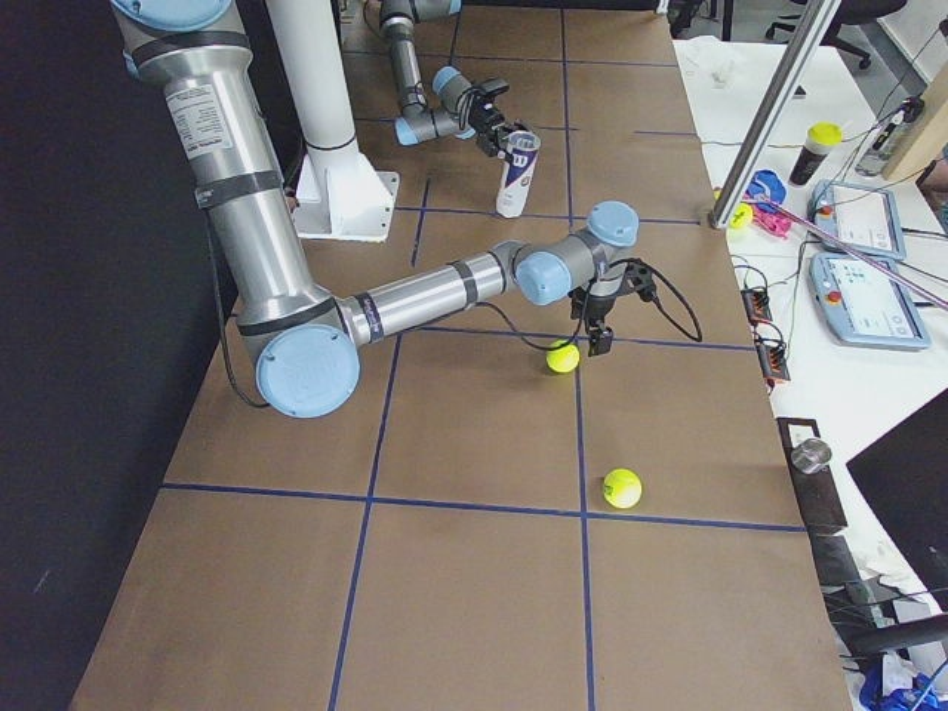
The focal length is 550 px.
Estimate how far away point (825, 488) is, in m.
1.07
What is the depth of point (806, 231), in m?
1.57
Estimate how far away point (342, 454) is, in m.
1.07
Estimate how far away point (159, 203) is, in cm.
108.9
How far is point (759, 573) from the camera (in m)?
0.94
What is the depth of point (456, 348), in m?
1.22
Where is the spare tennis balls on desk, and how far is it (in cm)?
(741, 218), 155.3 cm
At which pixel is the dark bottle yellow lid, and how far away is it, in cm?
(822, 135), 156.0 cm
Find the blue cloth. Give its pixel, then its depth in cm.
(766, 188), 167.1 cm
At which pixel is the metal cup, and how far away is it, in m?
(808, 456), 1.079 m
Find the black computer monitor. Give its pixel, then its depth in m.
(904, 477), 0.886 m
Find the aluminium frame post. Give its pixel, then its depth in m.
(812, 27), 1.023 m
